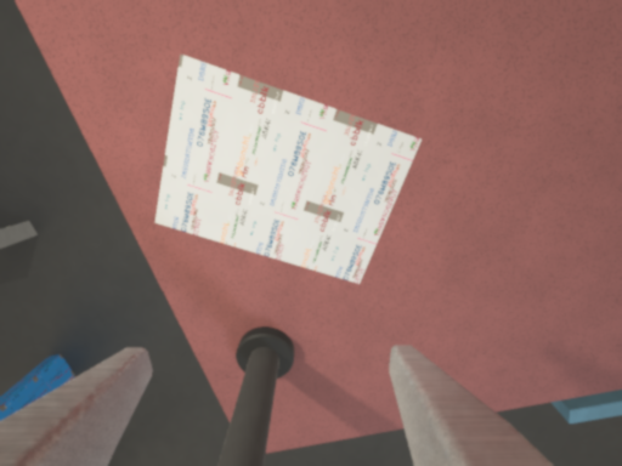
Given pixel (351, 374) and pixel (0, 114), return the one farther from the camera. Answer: It would be pixel (0, 114).
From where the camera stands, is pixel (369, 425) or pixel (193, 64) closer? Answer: Pixel (193, 64), I think.
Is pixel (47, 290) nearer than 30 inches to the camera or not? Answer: nope
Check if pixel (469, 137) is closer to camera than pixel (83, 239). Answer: yep
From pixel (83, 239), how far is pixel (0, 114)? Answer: My estimate is 22.4 inches.
